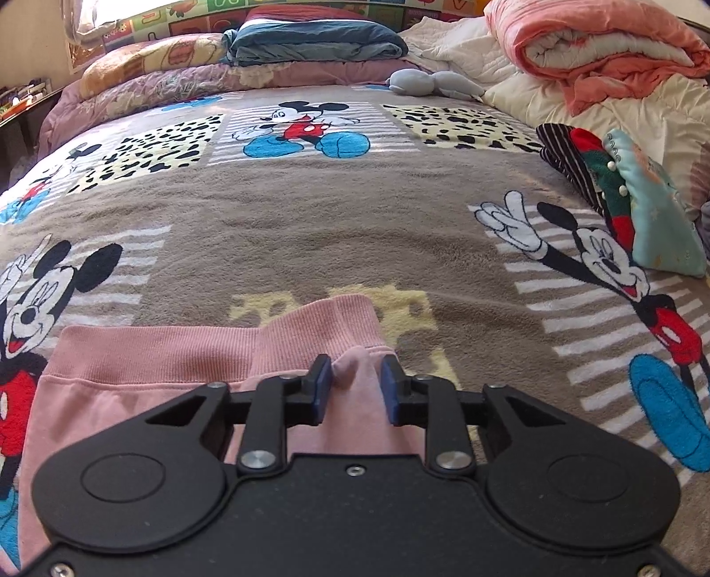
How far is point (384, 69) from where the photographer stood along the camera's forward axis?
33.75 inches

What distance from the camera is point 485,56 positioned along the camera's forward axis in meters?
0.797

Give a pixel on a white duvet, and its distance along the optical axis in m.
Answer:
(554,102), 0.551 m

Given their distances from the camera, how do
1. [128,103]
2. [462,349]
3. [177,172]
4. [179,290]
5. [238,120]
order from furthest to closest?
1. [128,103]
2. [238,120]
3. [177,172]
4. [179,290]
5. [462,349]

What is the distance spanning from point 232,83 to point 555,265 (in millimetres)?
953

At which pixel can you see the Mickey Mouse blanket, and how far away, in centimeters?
[310,213], 30.3 centimeters

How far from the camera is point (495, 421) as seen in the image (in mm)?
74

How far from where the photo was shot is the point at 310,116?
562mm

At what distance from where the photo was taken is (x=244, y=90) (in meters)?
0.802

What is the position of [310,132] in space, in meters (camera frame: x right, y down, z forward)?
(-0.074, -0.246, 0.485)

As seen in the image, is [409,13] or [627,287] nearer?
[627,287]

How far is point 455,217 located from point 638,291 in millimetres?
216

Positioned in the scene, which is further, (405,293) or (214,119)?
(214,119)

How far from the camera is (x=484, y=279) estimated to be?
9.77 inches

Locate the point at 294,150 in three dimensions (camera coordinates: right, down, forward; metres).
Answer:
(-0.086, -0.187, 0.425)

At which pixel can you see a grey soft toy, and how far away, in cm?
(425, 82), 72.3 cm

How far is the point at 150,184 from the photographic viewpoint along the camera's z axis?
36.1 centimetres

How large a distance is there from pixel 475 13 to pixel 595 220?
1415 millimetres

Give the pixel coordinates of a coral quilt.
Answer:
(598, 48)

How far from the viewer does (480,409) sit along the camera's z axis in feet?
0.287

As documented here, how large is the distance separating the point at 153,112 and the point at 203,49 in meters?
0.298
